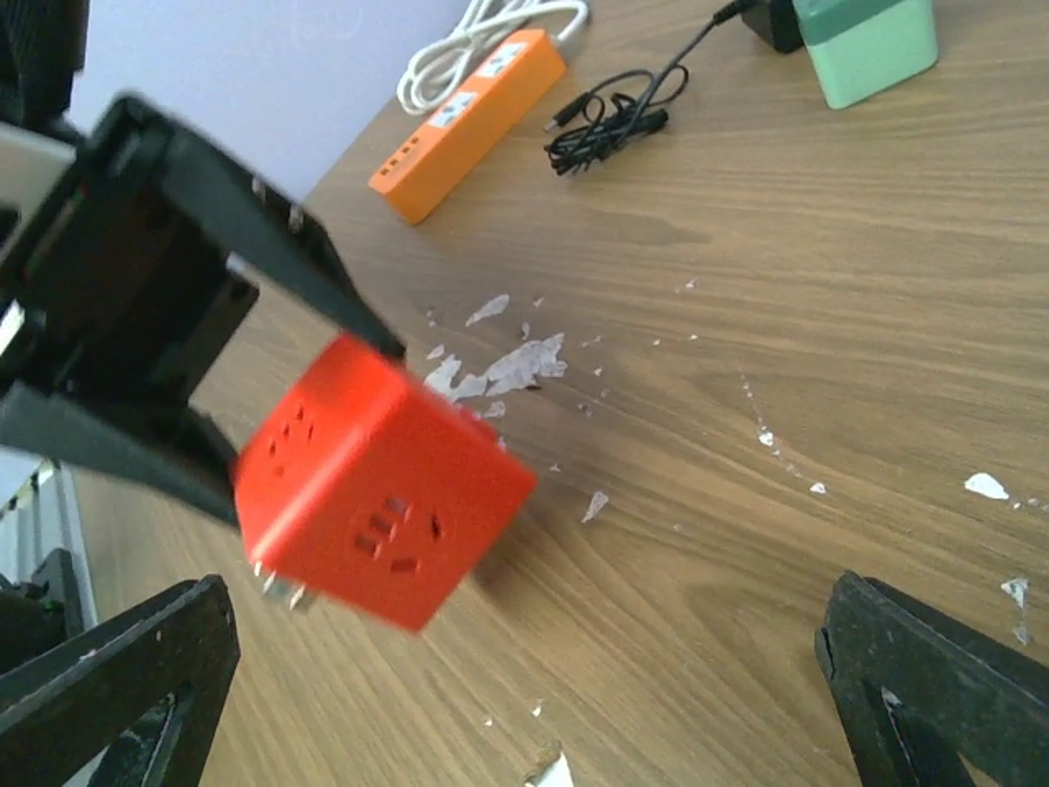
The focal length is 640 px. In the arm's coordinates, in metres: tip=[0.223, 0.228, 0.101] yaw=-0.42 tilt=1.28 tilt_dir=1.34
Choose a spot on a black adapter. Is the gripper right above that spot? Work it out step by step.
Black adapter: pixel (777, 33)
Where the gripper would land: (742, 756)
Gap right in the picture ~ 0.096 m
Gap up in the picture ~ 0.285 m
Picture right, in the arm's axes = (cos(yaw), sin(yaw)) = (cos(-0.42), sin(-0.42)) = (0.913, -0.408)
Picture up, in the arm's axes = (-sin(yaw), cos(yaw)) = (0.408, 0.913)
Move = gap right * picture right + gap up * picture up = 0.096 * (0.913, -0.408) + 0.285 * (0.408, 0.913) = (0.204, 0.221) m
Goal = tip + move = (0.223, 0.228) + (0.204, 0.221) = (0.427, 0.449) m
Length of the move = sqrt(0.204**2 + 0.221**2) = 0.301 m
Lined up (within 0.02 m)? 0.301 >= 0.02, so no
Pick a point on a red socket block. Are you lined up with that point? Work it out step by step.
Red socket block: pixel (377, 491)
Where the gripper would land: (742, 756)
Gap right in the picture ~ -0.055 m
Gap up in the picture ~ 0.053 m
Picture right, in the arm's axes = (cos(yaw), sin(yaw)) = (cos(-0.42), sin(-0.42)) = (0.913, -0.408)
Picture up, in the arm's axes = (-sin(yaw), cos(yaw)) = (0.408, 0.913)
Move = gap right * picture right + gap up * picture up = -0.055 * (0.913, -0.408) + 0.053 * (0.408, 0.913) = (-0.029, 0.071) m
Goal = tip + move = (0.223, 0.228) + (-0.029, 0.071) = (0.194, 0.299) m
Length of the move = sqrt((-0.029)**2 + 0.071**2) = 0.077 m
Lined up (within 0.02 m)? 0.077 >= 0.02, so no
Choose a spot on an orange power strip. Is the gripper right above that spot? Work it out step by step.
Orange power strip: pixel (522, 69)
Where the gripper would land: (742, 756)
Gap right in the picture ~ -0.039 m
Gap up in the picture ~ 0.418 m
Picture right, in the arm's axes = (cos(yaw), sin(yaw)) = (cos(-0.42), sin(-0.42)) = (0.913, -0.408)
Picture up, in the arm's axes = (-sin(yaw), cos(yaw)) = (0.408, 0.913)
Move = gap right * picture right + gap up * picture up = -0.039 * (0.913, -0.408) + 0.418 * (0.408, 0.913) = (0.135, 0.398) m
Goal = tip + move = (0.223, 0.228) + (0.135, 0.398) = (0.358, 0.626) m
Length of the move = sqrt(0.135**2 + 0.398**2) = 0.420 m
Lined up (within 0.02 m)? 0.420 >= 0.02, so no
